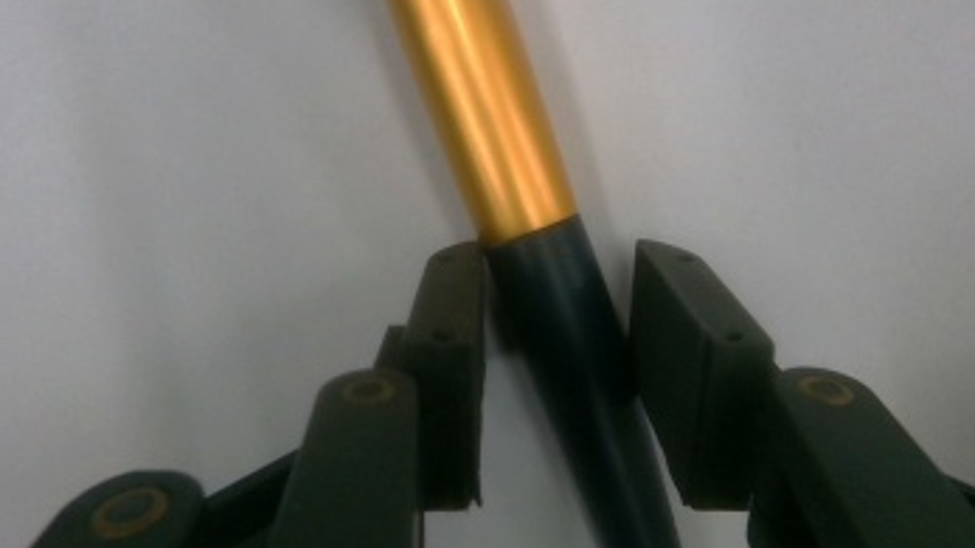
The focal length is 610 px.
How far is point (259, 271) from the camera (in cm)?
11.0
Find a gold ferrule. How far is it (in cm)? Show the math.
Pixel: (450, 9)
Edges: (426, 100), (529, 62)
Span in the image = √((529 - 426)² + (100 - 62)²) = 110 px
Actual span ≈ 1.5 cm
Depth = focal length × actual span / span in the image = 610 × 1.5 / 110 = 8.3 cm
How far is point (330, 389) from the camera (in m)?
0.066
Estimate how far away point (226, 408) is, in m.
0.112
